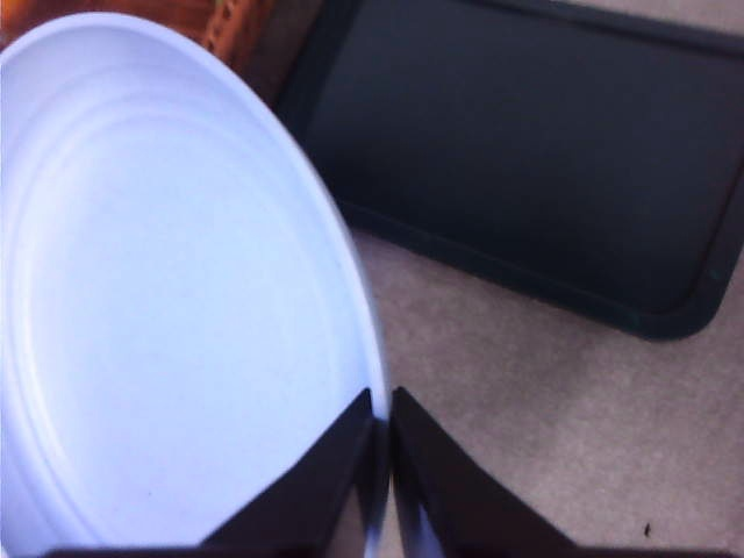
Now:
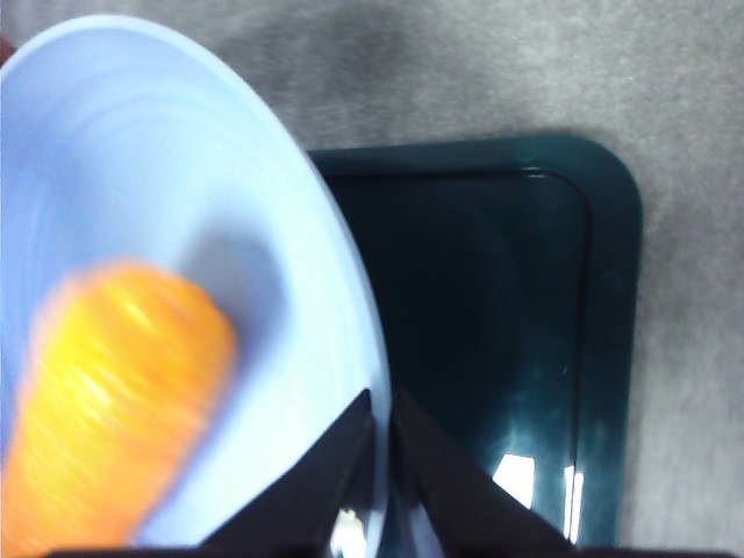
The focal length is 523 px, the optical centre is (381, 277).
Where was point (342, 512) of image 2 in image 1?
on the gripper
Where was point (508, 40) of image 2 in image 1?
out of view
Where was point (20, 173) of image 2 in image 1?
out of view
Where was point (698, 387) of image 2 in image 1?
out of view
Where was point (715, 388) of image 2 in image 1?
out of view
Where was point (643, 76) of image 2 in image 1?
out of view
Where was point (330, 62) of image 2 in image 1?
out of view
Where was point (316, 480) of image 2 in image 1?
on the gripper
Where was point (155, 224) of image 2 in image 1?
out of view
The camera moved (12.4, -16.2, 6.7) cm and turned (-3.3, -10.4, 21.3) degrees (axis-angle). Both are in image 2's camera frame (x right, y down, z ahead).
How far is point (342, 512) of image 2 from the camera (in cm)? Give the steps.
Same point in image 1: it moves with the camera, so can't triangulate
Depth ≈ 7.6 cm
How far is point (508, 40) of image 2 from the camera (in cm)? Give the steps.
Same point in image 1: out of view, so can't triangulate
Depth ≈ 16.5 cm
